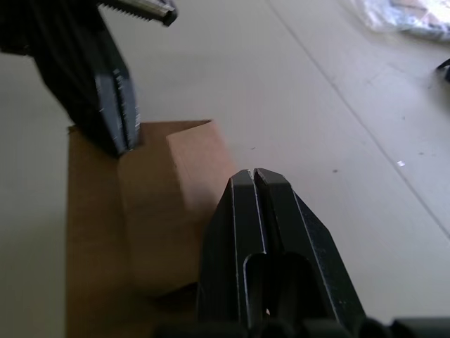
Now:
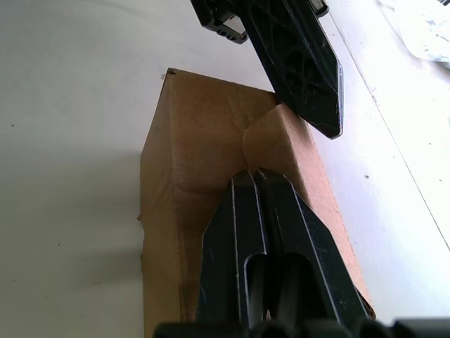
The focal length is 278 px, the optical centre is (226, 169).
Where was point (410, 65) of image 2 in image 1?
[370, 41]
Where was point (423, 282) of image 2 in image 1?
[414, 272]
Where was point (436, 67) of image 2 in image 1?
[400, 37]
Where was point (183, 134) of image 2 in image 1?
[69, 193]
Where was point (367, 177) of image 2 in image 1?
[335, 171]
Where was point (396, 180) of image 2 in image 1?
[369, 166]
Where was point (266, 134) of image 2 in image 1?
[157, 170]
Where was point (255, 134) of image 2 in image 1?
[149, 173]
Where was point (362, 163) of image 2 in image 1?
[327, 157]
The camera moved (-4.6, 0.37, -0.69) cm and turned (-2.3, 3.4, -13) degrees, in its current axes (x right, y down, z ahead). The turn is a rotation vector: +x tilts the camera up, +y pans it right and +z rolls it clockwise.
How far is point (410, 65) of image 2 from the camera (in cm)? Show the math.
Same point in image 1: (370, 41)
Lens distortion: small
With the camera's turn undone = (370, 41) rotated by (2.3, -3.4, 13) degrees = (378, 65)
Shift in x = 378 - 410 = -32 px
Pixels from centre = 378 - 226 = 152 px
Depth = (focal length * move right - pixels from centre * move ahead) / shift = (278 * (-4.6) - 152 * (-0.69)) / (-32) = (-1278.8 - (-104.88)) / (-32) = -1173.92 / (-32) = 36.7 cm
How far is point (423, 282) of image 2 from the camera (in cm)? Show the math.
Same point in image 1: (414, 272)
Lens distortion: small
With the camera's turn undone = (414, 272) rotated by (2.3, -3.4, 13) degrees = (363, 292)
Shift in x = 363 - 423 = -60 px
Pixels from centre = 363 - 226 = 137 px
Depth = (focal length * move right - pixels from centre * move ahead) / shift = (278 * (-4.6) - 137 * (-0.69)) / (-60) = (-1278.8 - (-94.53)) / (-60) = -1184.27 / (-60) = 19.7 cm
